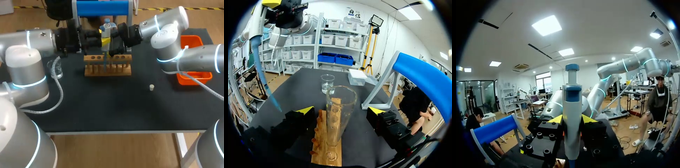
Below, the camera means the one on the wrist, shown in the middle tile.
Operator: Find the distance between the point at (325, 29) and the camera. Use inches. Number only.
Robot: 55.8
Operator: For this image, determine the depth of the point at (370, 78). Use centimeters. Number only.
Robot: 55.2
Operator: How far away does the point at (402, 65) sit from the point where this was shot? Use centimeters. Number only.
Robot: 16.5
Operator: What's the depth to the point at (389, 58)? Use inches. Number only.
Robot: 84.4
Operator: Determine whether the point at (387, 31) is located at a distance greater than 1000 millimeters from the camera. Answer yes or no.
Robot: Yes
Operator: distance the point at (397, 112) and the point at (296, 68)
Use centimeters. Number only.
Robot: 220.7
